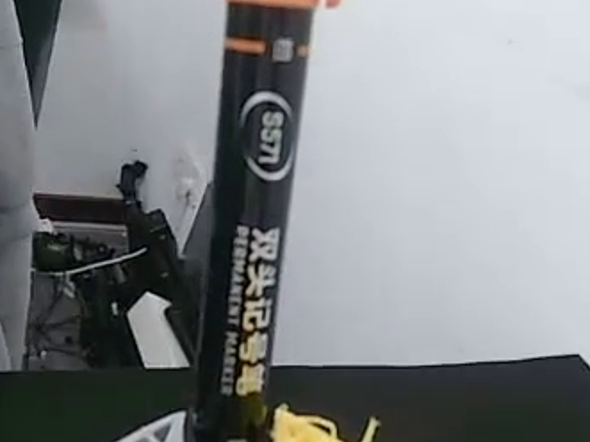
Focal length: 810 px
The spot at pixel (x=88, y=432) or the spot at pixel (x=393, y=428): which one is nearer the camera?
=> The spot at pixel (x=88, y=432).
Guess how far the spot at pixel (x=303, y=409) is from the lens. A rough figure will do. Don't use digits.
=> Six hundred eleven millimetres.
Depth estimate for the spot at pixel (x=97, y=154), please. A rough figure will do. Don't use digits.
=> One thousand eight hundred seven millimetres.
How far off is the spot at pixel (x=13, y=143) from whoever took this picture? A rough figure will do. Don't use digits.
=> Five hundred seventy-eight millimetres.
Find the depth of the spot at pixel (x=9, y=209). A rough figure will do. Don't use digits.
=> Six hundred three millimetres.
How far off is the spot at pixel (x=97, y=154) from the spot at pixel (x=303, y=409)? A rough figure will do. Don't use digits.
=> One thousand three hundred twelve millimetres.
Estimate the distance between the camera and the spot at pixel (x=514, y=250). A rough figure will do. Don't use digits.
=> Eight hundred seventy-eight millimetres.
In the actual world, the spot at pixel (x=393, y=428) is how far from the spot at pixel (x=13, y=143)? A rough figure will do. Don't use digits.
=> Three hundred fifty-five millimetres.
